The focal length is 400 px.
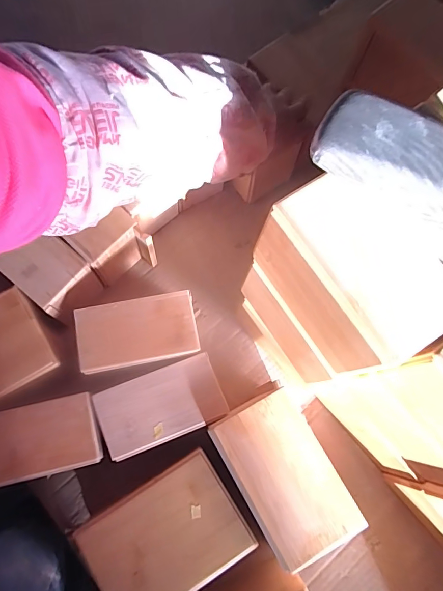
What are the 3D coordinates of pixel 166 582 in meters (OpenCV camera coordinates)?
(-0.059, 0.304, 0.394)

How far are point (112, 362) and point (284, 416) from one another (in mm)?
208

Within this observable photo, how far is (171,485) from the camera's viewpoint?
1.397ft

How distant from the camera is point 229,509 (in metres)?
0.421

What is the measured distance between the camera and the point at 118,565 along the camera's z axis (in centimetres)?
39.6

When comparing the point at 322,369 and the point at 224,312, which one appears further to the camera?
the point at 224,312

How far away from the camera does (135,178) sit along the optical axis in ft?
0.969

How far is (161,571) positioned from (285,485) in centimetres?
16.0

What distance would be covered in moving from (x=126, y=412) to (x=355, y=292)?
28.7cm

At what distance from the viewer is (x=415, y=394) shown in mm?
334

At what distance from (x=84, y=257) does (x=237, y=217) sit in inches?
9.71

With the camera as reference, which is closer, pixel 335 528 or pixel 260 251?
pixel 260 251

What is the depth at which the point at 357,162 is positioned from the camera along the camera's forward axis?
28.5 cm

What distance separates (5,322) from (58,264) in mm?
95

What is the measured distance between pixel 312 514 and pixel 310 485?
0.028 m

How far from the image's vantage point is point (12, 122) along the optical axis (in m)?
0.185

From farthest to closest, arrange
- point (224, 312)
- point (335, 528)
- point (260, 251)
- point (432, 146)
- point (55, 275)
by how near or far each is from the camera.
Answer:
point (224, 312) → point (55, 275) → point (335, 528) → point (260, 251) → point (432, 146)

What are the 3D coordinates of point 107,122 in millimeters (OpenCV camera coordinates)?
(-69, -102, 238)

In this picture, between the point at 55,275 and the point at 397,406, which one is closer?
the point at 397,406

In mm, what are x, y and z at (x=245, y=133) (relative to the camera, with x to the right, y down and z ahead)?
(21, -152, 391)

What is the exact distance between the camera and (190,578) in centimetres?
39.7

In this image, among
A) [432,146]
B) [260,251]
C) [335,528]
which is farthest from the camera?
[335,528]

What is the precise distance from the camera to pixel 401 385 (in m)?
0.340
